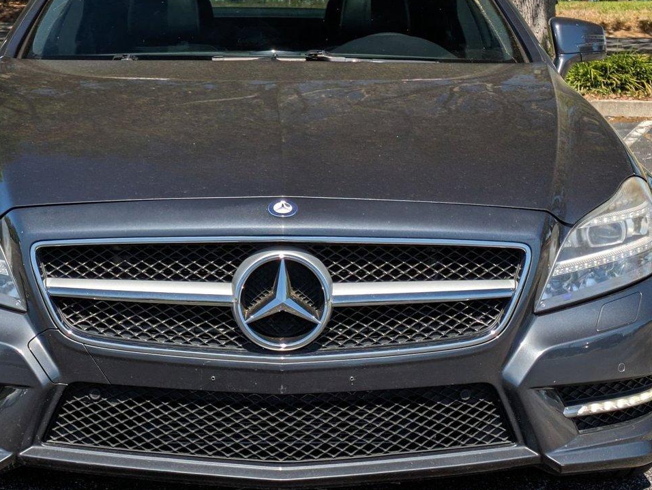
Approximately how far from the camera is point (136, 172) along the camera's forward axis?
292 cm

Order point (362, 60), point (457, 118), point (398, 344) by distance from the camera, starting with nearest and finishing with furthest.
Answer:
point (398, 344) → point (457, 118) → point (362, 60)

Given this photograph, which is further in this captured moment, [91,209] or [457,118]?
[457,118]

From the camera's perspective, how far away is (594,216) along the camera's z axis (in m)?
2.93

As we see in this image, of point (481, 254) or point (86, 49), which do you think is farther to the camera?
point (86, 49)

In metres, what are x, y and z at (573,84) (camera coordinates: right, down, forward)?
(2.61, -1.70, 12.88)

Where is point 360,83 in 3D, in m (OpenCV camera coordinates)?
(0.11, -0.50, 3.76)

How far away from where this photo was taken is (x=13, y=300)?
9.01ft

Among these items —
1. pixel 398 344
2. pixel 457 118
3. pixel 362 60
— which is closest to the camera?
pixel 398 344

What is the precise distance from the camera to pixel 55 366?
2.72m

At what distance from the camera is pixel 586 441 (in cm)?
286

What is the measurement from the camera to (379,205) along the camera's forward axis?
2802 mm

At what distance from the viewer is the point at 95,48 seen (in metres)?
4.23

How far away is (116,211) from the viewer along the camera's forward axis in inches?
109

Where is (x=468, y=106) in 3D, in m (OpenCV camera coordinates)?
(0.41, -0.40, 3.48)

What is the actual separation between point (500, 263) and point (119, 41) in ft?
6.63

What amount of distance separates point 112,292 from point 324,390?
1.72ft

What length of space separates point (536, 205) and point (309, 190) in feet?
1.77

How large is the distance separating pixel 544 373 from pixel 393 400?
35 centimetres

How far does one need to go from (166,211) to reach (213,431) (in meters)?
0.51

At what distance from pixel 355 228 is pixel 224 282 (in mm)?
320

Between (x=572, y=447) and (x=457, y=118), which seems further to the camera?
(x=457, y=118)

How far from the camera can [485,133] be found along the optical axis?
3.24 meters
